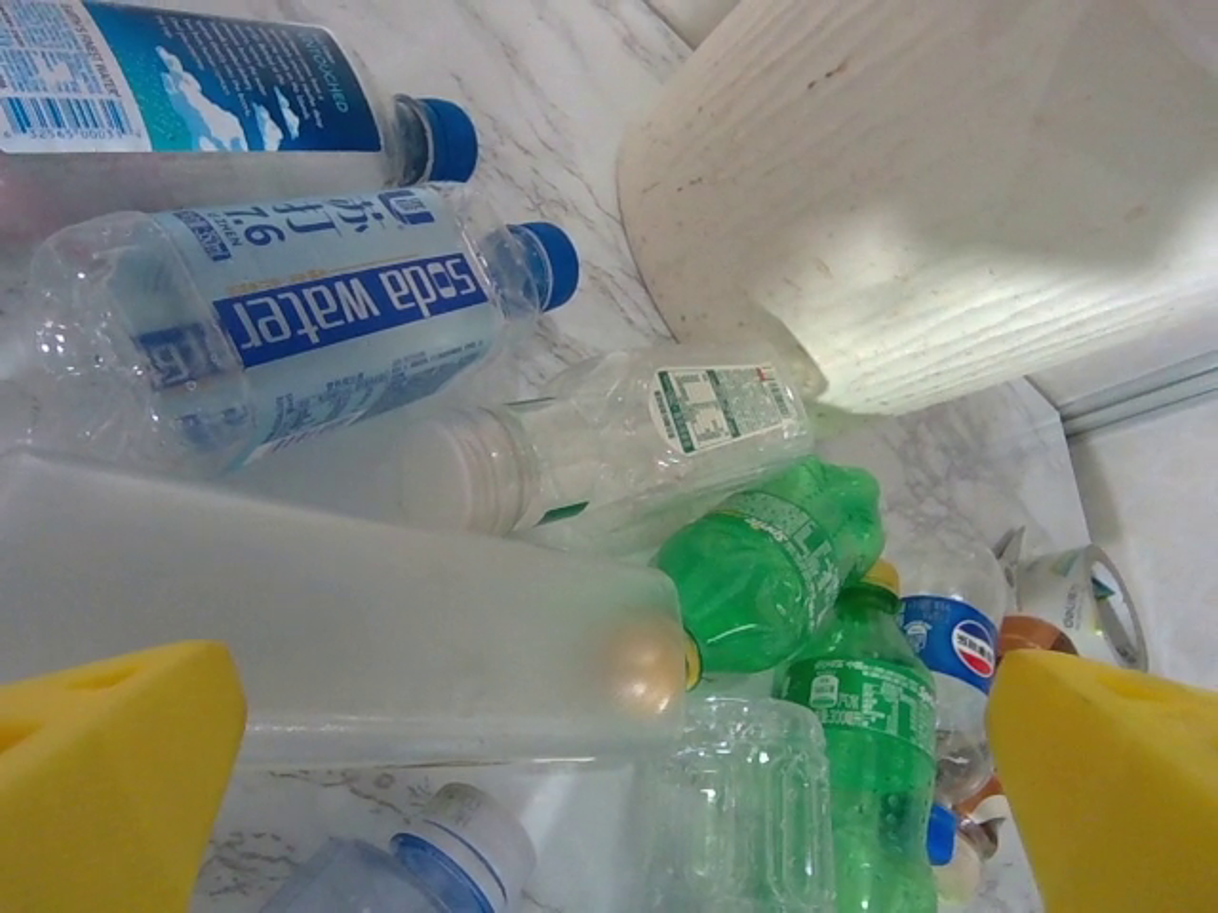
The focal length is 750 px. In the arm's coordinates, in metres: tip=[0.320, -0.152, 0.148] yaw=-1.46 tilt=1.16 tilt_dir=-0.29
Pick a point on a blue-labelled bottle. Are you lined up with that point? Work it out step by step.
Blue-labelled bottle: pixel (187, 341)
Where the gripper would land if it went straight down: (328, 740)
Gap right in the image ≈ -0.049 m
Gap up in the image ≈ 0.074 m
Image right, in the arm's axes = (cos(yaw), sin(yaw)) = (cos(-1.46), sin(-1.46)) = (0.111, -0.994)
Image up, in the arm's axes = (-sin(yaw), cos(yaw)) = (0.994, 0.111)
Move = gap right · image right + gap up · image up = -0.049 · (0.111, -0.994) + 0.074 · (0.994, 0.111) = (0.068, 0.057) m
Goal = tip + move = (0.320, -0.152) + (0.068, 0.057) = (0.388, -0.095) m
Distance to move = √(0.068² + 0.057²) = 0.089 m
Lined up (within 0.02 m)? 0.089 ≥ 0.02, so no
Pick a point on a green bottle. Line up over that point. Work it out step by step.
Green bottle: pixel (764, 565)
Where the gripper would land if it went straight down: (328, 740)
Gap right in the image ≈ 0.144 m
Gap up in the image ≈ 0.073 m
Image right, in the arm's axes = (cos(yaw), sin(yaw)) = (cos(-1.46), sin(-1.46)) = (0.111, -0.994)
Image up, in the arm's axes = (-sin(yaw), cos(yaw)) = (0.994, 0.111)
Move = gap right · image right + gap up · image up = 0.144 · (0.111, -0.994) + 0.073 · (0.994, 0.111) = (0.089, -0.135) m
Goal = tip + move = (0.320, -0.152) + (0.089, -0.135) = (0.409, -0.287) m
Distance to move = √(0.089² + (-0.135)²) = 0.162 m
Lined up before the move (within 0.02 m)? 0.162 ≥ 0.02, so no
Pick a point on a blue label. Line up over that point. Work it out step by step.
Blue label: pixel (954, 638)
Where the gripper would land if it went straight down: (328, 740)
Gap right in the image ≈ 0.288 m
Gap up in the image ≈ 0.073 m
Image right, in the arm's axes = (cos(yaw), sin(yaw)) = (cos(-1.46), sin(-1.46)) = (0.111, -0.994)
Image up, in the arm's axes = (-sin(yaw), cos(yaw)) = (0.994, 0.111)
Move = gap right · image right + gap up · image up = 0.288 · (0.111, -0.994) + 0.073 · (0.994, 0.111) = (0.105, -0.278) m
Goal = tip + move = (0.320, -0.152) + (0.105, -0.278) = (0.425, -0.430) m
Distance to move = √(0.105² + (-0.278)²) = 0.297 m
Lined up before the move (within 0.02 m)? 0.297 ≥ 0.02, so no
